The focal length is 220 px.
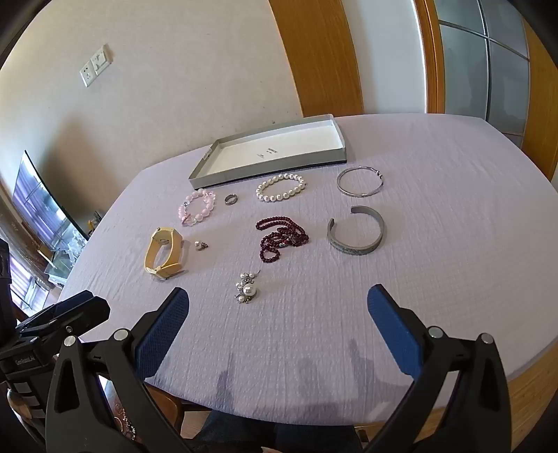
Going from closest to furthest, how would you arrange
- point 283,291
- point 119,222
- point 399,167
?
point 283,291 → point 399,167 → point 119,222

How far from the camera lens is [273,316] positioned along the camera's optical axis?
19.7 cm

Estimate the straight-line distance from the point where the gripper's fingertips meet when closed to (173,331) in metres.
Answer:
0.069

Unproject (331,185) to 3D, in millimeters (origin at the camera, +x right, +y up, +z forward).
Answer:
(78, 61, 308)

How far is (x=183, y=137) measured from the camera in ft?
1.961

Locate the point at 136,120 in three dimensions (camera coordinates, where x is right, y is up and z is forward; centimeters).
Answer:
(-47.6, 35.9, 54.2)

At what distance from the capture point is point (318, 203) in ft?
0.948

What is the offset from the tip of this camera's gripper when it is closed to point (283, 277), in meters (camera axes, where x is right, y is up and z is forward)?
(0.003, -0.017, 0.096)

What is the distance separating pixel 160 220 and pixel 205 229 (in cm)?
13.2

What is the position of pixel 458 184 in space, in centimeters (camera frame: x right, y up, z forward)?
(27.4, 6.5, 24.0)

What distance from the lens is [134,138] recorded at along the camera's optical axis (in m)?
0.593

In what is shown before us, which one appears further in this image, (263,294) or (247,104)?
(247,104)

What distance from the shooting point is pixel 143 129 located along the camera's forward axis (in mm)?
568

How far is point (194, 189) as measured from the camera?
0.416 metres

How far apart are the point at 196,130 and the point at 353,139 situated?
0.460m

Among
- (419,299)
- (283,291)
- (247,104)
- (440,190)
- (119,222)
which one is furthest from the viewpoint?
(247,104)

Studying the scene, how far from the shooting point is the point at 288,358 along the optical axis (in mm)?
164

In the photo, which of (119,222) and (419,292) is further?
(119,222)

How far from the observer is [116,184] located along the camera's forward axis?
76.2 cm

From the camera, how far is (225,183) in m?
0.395

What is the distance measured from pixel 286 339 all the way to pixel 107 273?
0.367m

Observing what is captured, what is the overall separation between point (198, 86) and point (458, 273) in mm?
672

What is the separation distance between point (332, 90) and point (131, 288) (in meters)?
0.595

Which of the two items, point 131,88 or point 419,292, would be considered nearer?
point 419,292

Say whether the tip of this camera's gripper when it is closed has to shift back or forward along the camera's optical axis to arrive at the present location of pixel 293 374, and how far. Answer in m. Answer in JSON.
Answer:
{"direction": "forward", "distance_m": 0.024}

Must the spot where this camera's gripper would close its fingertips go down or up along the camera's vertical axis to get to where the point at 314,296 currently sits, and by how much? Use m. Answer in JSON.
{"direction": "down", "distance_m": 0.031}

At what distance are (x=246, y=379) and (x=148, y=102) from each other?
0.731 m
